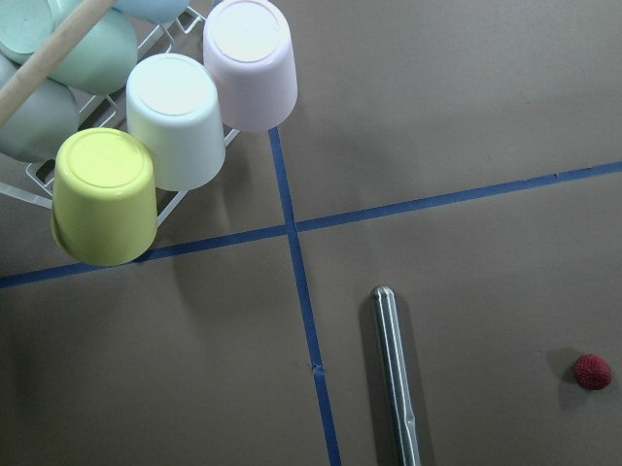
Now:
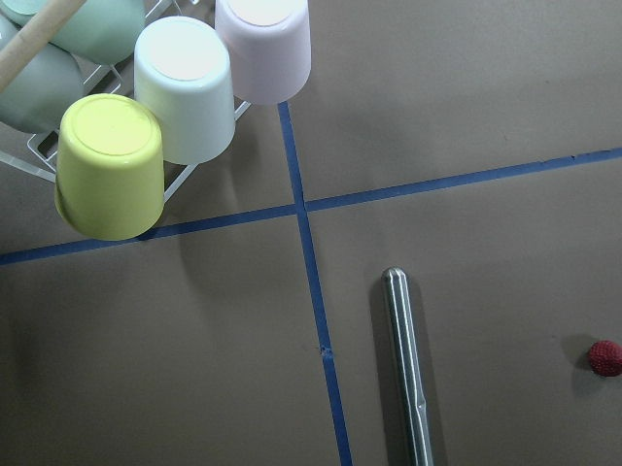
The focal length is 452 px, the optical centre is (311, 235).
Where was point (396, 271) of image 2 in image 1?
[384, 289]
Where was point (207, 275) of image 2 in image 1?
[201, 295]
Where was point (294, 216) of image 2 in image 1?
[285, 237]
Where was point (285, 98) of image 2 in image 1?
[272, 126]
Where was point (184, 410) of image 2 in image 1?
[179, 428]
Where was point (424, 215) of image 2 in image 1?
[411, 233]
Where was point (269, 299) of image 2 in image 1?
[261, 318]
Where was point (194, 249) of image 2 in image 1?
[188, 270]
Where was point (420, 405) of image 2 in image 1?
[409, 420]
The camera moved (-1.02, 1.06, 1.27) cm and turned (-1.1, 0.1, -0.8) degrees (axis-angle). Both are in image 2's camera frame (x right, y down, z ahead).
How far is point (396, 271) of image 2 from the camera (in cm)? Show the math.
Match in image 1: (384, 289)
Lens distortion: small
Without the rotation = (384, 289) rotated by (1.1, -0.1, 0.8) degrees = (382, 281)
Shift in x = 382 - 396 = -14 px
Pixels from centre = 382 - 311 = 71 px
Depth = (focal length * move right - pixels from centre * move ahead) / shift = (452 * (-1.02) - 71 * 1.27) / (-14) = (-461.04 - 90.17) / (-14) = -551.21 / (-14) = 39.4 cm
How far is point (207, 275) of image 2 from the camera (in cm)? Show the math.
Match in image 1: (201, 295)
Lens distortion: small
Without the rotation = (201, 295) rotated by (1.1, -0.1, 0.8) degrees = (200, 285)
Shift in y = 285 - 275 = 10 px
Pixels from centre = 285 - 235 = 50 px
Depth = (focal length * move down - pixels from centre * move ahead) / shift = (452 * 1.06 - 50 * 1.27) / 10 = (479.12 - 63.5) / 10 = 415.62 / 10 = 41.6 cm
